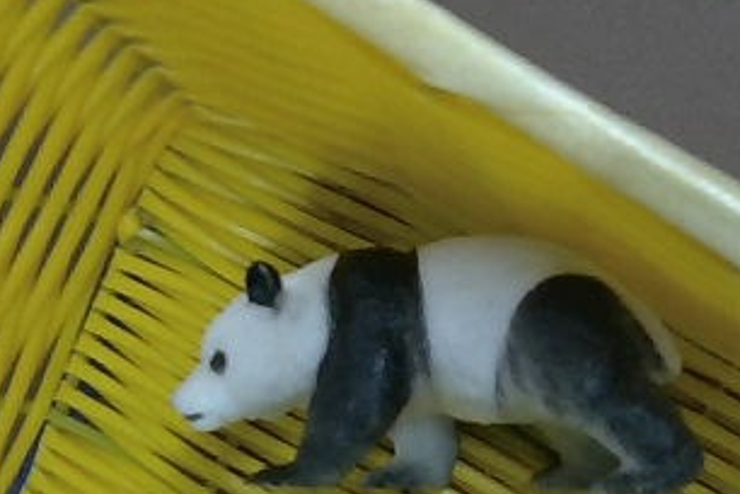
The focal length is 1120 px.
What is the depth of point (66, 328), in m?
0.229
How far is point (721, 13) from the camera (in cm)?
20.4
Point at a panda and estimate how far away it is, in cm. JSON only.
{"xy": [402, 345], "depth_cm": 18.5}
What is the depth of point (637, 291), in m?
0.186
